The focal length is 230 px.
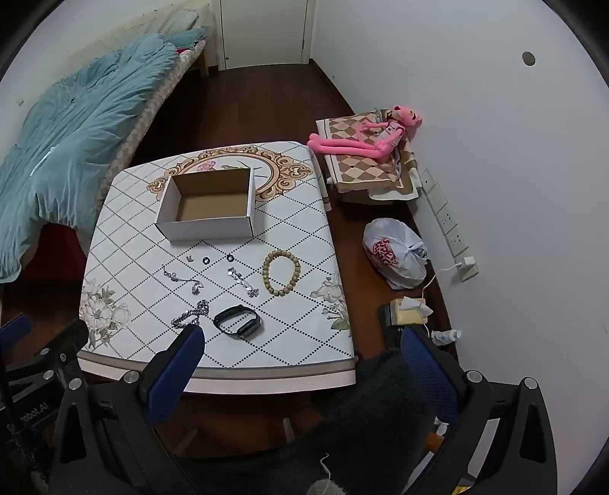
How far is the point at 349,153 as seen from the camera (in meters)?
0.876

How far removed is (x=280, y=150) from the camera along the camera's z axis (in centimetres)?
54.6

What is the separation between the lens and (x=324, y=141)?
34.65 inches

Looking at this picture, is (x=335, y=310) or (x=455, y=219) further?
(x=455, y=219)

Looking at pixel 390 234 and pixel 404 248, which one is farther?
pixel 390 234

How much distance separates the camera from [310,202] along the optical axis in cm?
48.1

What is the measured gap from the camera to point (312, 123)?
1320mm

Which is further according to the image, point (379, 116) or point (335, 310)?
point (379, 116)

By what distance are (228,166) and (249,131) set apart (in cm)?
92.3

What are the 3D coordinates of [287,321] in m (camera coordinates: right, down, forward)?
(-0.024, 0.103, 0.377)

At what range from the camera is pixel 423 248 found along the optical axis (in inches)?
29.98

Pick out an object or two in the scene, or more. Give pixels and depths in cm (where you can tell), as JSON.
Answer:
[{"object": "black wristband", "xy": [238, 320], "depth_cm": 37.1}, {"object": "white plastic bag", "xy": [396, 253], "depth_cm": 74.5}, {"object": "beige bead bracelet", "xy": [282, 272]}, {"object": "power strip", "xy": [449, 225], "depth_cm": 71.1}, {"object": "table", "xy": [305, 328], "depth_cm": 37.5}, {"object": "open empty cardboard box", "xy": [208, 229], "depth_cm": 39.5}]

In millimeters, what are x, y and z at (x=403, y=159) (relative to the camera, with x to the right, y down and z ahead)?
(416, -410, 846)

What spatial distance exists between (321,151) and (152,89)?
0.810 metres

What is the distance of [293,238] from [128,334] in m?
0.375

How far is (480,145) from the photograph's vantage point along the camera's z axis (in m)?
0.483

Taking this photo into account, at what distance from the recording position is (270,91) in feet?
4.906

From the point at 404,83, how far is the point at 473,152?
476 mm
